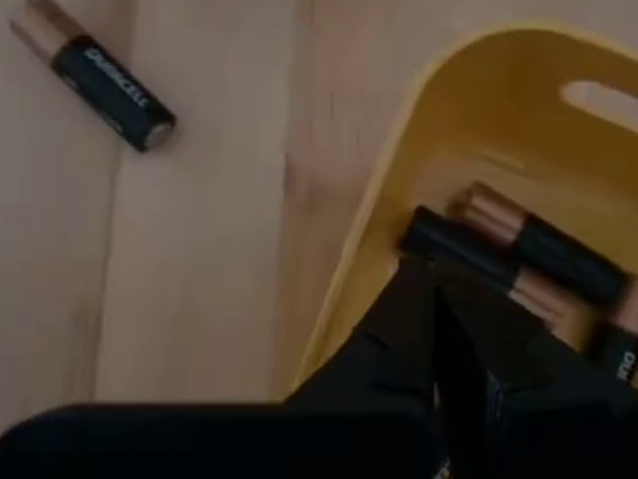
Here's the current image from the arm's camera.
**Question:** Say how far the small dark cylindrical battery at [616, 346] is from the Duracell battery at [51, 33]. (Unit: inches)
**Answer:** 6.9 in

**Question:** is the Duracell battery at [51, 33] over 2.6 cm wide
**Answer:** no

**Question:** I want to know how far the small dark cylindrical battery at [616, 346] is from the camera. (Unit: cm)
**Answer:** 15.5 cm

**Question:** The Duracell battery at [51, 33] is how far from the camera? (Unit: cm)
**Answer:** 14.8 cm

